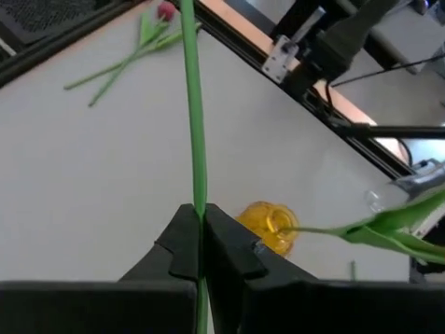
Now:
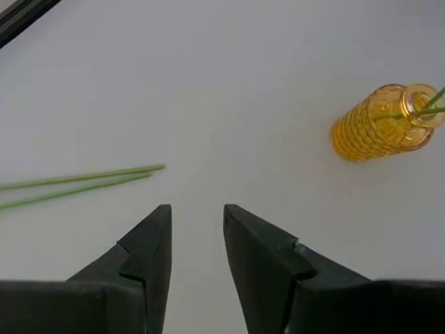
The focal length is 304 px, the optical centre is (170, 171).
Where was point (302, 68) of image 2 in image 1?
[191, 182]
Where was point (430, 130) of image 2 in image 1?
[290, 242]
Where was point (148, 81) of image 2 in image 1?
[46, 200]
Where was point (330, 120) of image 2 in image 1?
hidden
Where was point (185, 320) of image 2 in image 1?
out of view
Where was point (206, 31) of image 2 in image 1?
[105, 149]
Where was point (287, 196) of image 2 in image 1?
hidden
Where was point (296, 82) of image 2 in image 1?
[186, 195]
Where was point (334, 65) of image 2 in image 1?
[216, 178]
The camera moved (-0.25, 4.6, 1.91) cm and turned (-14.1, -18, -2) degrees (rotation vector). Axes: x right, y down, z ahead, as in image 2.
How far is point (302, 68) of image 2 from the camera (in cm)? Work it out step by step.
In image 1: (191, 182)
Lens distortion: small
Corrected for the turn = (191, 182) rotated by (14.1, 18, 2) degrees = (296, 106)
Disparity in y = 106 - 68 = 38 px
Pixels from centre = 106 - 171 = -65 px
Depth = (focal length * move down - pixels from centre * move ahead) / disparity = (304 * 4.6 - (-65) * 1.91) / 38 = (1398.4 - (-124.15)) / 38 = 1522.55 / 38 = 40.1 cm
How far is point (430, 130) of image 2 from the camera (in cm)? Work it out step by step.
In image 1: (290, 242)
Lens distortion: small
Corrected for the turn = (290, 242) rotated by (14.1, 18, 2) degrees = (413, 178)
Disparity in y = 178 - 130 = 48 px
Pixels from centre = 178 - 171 = 7 px
Depth = (focal length * move down - pixels from centre * move ahead) / disparity = (304 * 4.6 - 7 * 1.91) / 48 = (1398.4 - 13.37) / 48 = 1385.03 / 48 = 28.9 cm
